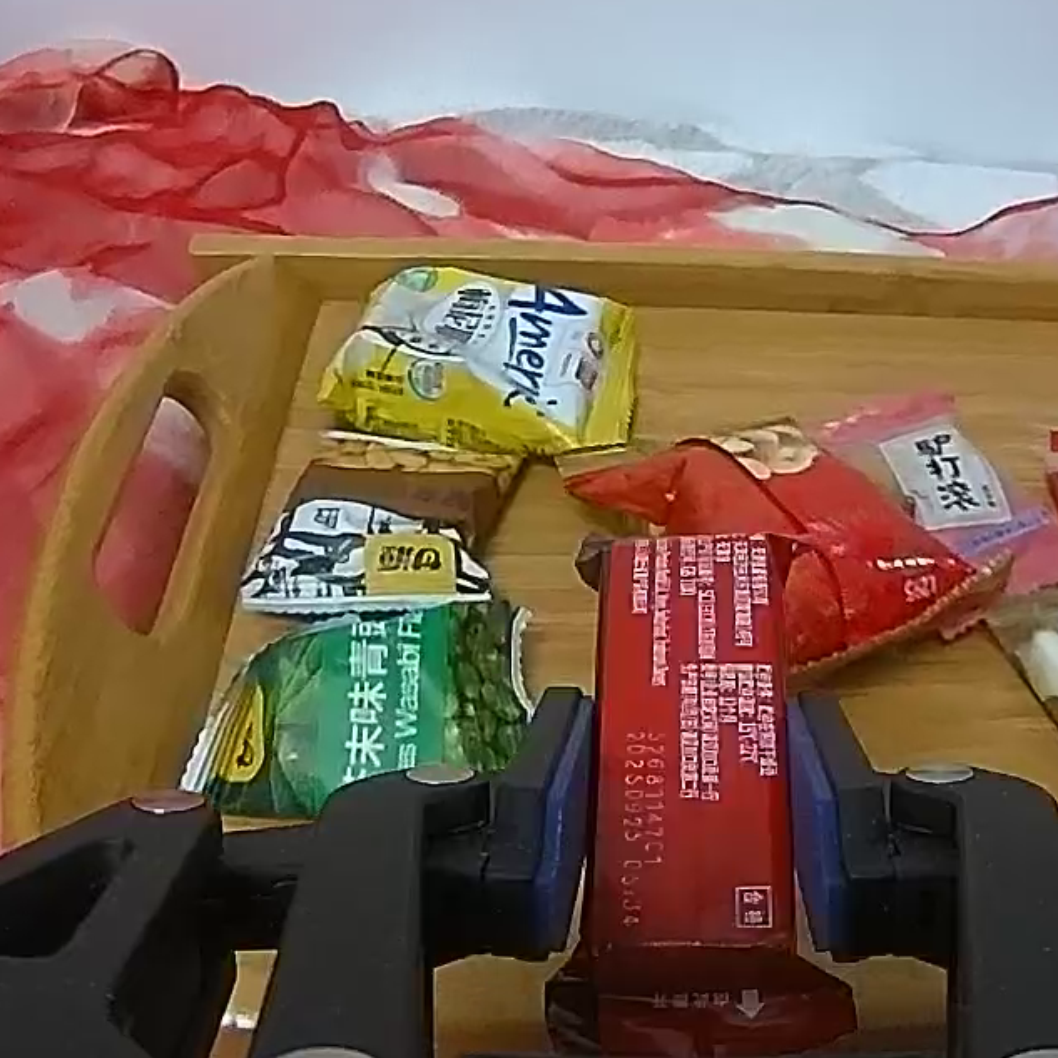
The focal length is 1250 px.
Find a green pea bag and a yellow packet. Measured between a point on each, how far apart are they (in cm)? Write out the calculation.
Green pea bag: at (370, 719), depth ≈ 22.4 cm
Yellow packet: at (478, 356), depth ≈ 32.5 cm
Gap in the image plane ≈ 7.3 cm
Depth gap = 32.5 - 22.4 = 10.1 cm
Distance = √(gap in the image plane² + depth gap²) = √(7.3² + 10.1²) = 12.5 cm
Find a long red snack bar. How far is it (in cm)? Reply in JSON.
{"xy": [687, 651], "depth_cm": 14.4}
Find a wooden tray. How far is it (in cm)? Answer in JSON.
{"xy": [754, 274], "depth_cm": 38.7}
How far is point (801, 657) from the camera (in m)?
0.240
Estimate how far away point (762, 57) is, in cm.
60.0
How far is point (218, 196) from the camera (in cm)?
45.8
